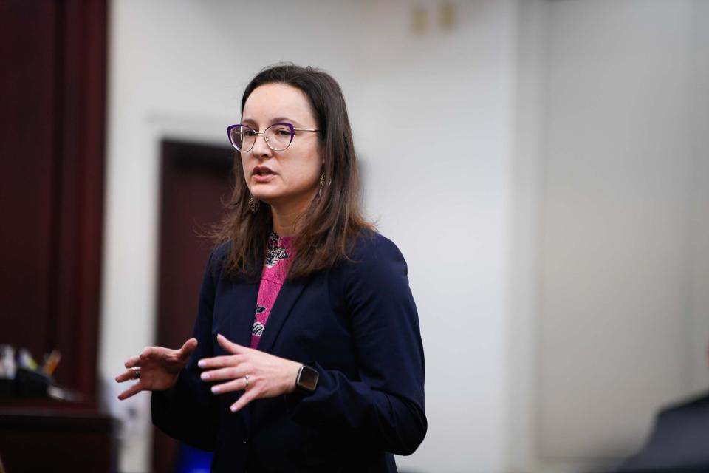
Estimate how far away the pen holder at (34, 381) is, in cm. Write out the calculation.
Endpoints: (13, 382), (50, 382)
True size ≈ 6.9 cm
Size in pixels = 50 - 13 = 37 px
Focal length ≈ 3950 px
Depth = focal length × true size / size in pixels = 3950 × 6.9 / 37 = 736.6 cm
